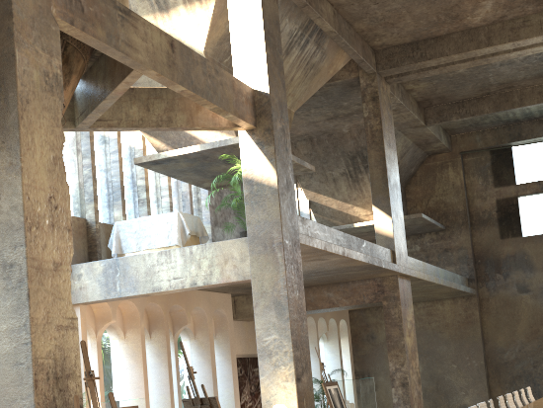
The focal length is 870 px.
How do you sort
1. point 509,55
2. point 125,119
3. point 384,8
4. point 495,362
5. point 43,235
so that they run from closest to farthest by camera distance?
point 43,235 < point 125,119 < point 384,8 < point 509,55 < point 495,362

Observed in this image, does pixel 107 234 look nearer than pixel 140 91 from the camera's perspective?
No

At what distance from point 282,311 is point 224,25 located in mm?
6005

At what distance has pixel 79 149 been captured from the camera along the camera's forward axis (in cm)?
1735

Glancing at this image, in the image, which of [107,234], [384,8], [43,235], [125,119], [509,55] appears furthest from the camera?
[509,55]

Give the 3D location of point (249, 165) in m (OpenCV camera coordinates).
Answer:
(-0.35, -0.61, 14.12)

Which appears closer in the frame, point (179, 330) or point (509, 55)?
point (179, 330)

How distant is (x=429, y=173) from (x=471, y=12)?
10752mm

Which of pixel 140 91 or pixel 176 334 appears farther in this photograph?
pixel 176 334

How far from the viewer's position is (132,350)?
56.9 feet

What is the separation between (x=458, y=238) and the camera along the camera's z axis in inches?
1145

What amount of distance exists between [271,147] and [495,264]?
16800 mm

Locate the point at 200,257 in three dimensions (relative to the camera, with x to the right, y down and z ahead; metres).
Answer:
(-1.19, 0.91, 14.68)

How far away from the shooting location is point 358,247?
1813 cm

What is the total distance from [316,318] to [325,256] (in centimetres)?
1061

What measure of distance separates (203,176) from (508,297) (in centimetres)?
1377

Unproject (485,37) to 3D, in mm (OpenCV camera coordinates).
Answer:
(4972, -3855, 20379)

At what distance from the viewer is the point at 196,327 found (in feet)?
66.0

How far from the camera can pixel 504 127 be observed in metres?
29.0

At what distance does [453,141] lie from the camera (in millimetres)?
29673

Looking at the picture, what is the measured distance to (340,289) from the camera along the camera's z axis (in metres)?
20.9

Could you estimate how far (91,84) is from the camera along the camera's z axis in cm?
1277

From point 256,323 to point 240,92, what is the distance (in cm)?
363
